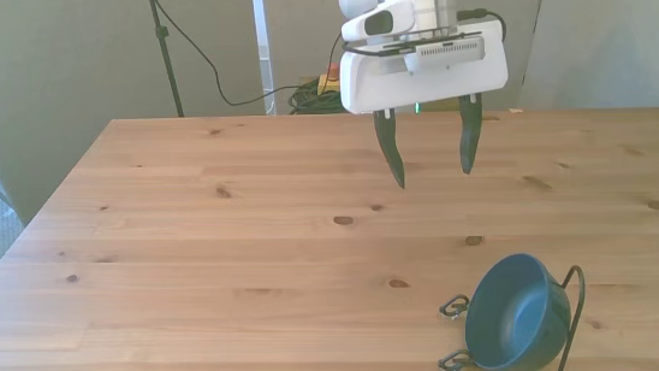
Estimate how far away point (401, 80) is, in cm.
54.4
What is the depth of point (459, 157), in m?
0.60
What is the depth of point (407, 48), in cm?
53.8
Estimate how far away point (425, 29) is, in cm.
51.5
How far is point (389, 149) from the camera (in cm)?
57.2
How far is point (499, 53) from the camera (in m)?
0.56
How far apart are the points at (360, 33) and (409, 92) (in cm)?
9.2
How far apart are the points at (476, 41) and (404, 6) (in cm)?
10.6
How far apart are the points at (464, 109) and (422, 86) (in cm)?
6.4
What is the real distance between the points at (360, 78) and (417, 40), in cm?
7.7
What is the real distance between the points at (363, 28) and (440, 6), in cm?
8.6
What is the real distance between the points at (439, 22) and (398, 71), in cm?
6.9
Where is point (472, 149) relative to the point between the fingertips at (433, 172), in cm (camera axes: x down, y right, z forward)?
-2.9, 4.5, -0.9
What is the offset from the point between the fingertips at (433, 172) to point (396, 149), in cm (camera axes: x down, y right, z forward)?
-2.9, -5.1, -2.6
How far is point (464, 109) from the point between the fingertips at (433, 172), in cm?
8.7
